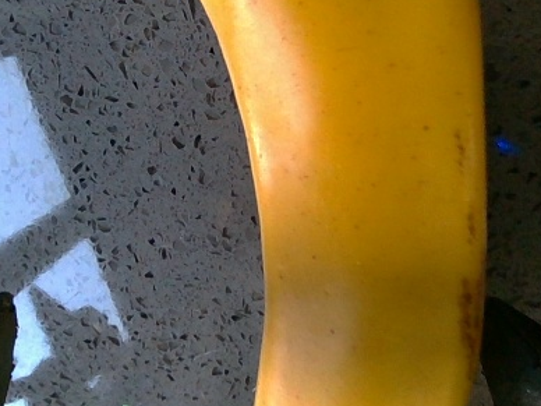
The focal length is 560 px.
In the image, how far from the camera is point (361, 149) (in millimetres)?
74

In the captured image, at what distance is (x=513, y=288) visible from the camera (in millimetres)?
116

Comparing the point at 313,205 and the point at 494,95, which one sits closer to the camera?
the point at 313,205

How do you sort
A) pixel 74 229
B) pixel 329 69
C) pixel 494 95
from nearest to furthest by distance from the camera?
pixel 329 69, pixel 494 95, pixel 74 229

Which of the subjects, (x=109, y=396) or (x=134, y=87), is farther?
(x=109, y=396)

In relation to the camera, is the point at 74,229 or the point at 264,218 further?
the point at 74,229

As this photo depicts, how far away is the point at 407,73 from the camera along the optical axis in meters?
0.07

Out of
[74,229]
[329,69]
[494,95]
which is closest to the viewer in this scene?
[329,69]

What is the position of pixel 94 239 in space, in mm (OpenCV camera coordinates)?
(-42, 9, 129)

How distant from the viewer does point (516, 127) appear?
107 mm

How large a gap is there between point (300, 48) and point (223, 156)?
1.94 inches

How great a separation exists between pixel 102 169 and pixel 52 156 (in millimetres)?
13

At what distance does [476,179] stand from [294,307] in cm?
3.1

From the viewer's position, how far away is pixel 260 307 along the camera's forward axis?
12.8 cm

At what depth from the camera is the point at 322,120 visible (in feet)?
0.24

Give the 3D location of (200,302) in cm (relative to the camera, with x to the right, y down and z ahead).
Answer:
(-1.7, 2.3, 13.0)

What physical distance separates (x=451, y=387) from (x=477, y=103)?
41 millimetres

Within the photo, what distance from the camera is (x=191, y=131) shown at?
11.7 cm

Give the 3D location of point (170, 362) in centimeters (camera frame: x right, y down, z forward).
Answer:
(-2.5, 3.9, 13.6)

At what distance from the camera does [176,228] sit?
0.12 m

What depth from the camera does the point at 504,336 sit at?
0.325 ft

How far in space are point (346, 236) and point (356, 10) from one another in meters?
0.03

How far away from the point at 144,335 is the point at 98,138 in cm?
5.0
